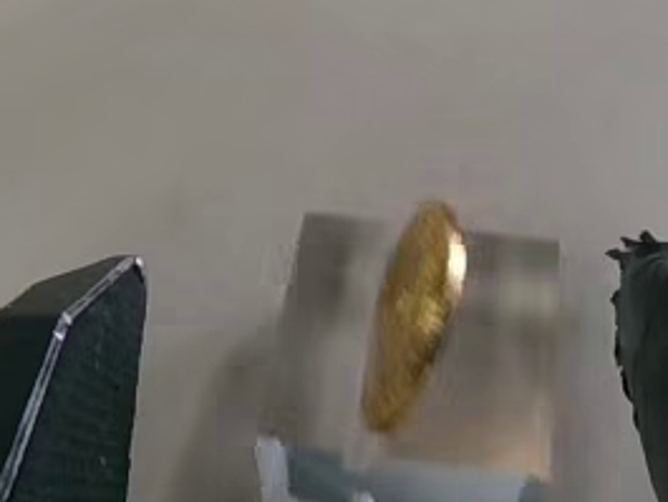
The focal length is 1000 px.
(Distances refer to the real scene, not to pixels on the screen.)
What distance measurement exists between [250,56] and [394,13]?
0.080 feet

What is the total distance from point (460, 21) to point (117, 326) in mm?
84

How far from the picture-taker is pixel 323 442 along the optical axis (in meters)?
0.103

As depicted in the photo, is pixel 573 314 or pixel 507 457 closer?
pixel 507 457

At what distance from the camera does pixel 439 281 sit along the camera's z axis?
0.095 metres

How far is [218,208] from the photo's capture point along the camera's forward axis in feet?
0.438

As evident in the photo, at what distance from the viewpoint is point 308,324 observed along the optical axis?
11.4 cm

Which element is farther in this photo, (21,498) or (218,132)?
(218,132)

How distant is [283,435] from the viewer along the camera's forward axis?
104 millimetres

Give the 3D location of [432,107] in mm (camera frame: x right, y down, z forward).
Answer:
(14, -21, 145)

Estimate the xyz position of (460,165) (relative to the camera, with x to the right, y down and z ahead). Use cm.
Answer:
(1.7, -1.2, 13.8)

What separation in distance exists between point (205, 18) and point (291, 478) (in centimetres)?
8.1

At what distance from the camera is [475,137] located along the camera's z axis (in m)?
0.141

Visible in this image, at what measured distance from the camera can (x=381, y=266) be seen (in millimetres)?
118

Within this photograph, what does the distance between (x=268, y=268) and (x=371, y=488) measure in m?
0.034

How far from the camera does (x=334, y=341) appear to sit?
11.2 cm
